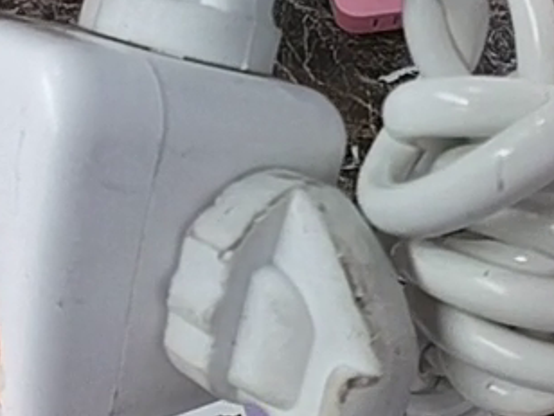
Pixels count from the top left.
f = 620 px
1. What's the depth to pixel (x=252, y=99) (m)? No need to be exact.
about 0.08 m
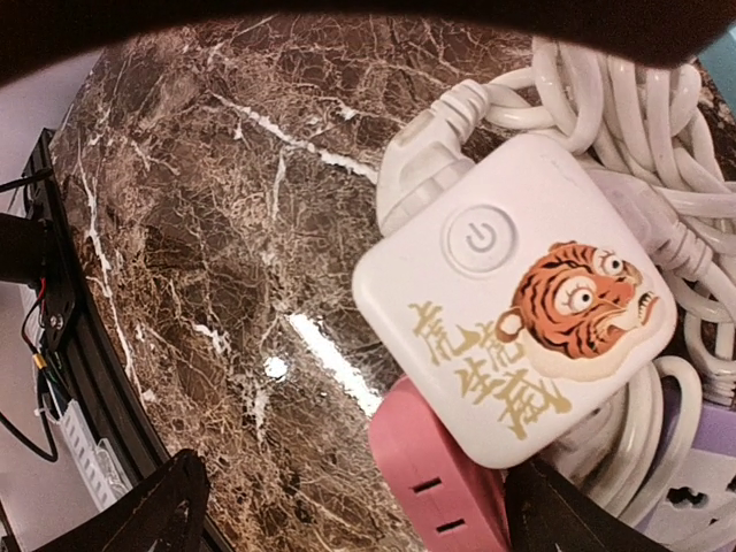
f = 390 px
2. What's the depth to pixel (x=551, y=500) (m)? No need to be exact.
about 0.07 m
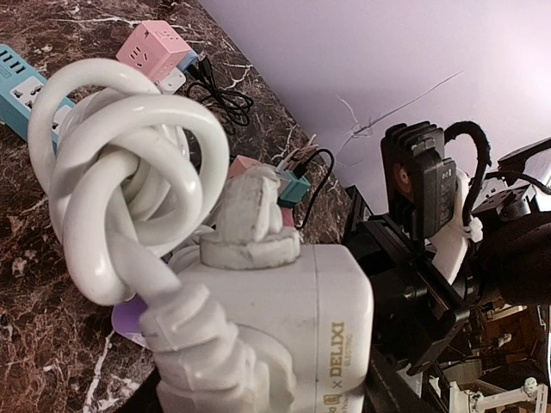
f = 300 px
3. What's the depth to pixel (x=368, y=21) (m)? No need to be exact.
about 0.55 m
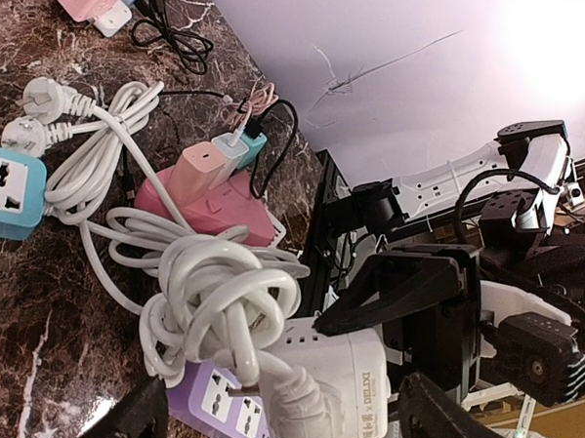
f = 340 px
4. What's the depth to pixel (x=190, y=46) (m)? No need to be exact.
about 0.39 m
